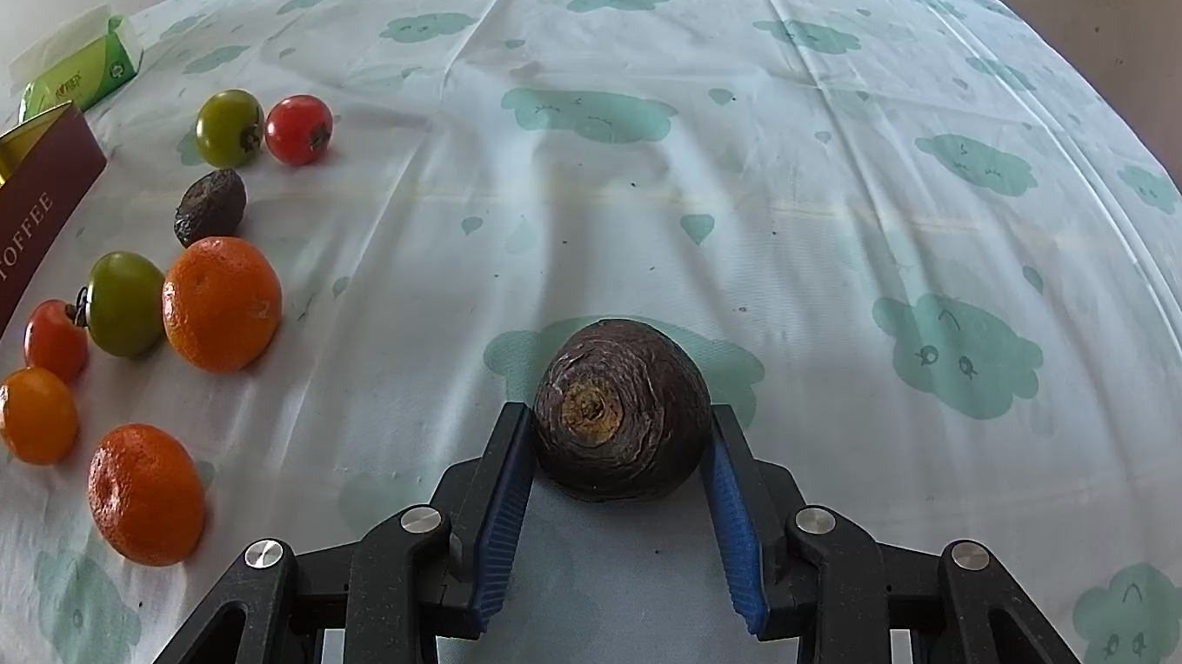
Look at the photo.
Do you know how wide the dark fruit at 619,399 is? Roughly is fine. Approximately 4 centimetres
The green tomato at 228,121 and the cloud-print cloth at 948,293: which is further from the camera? The green tomato
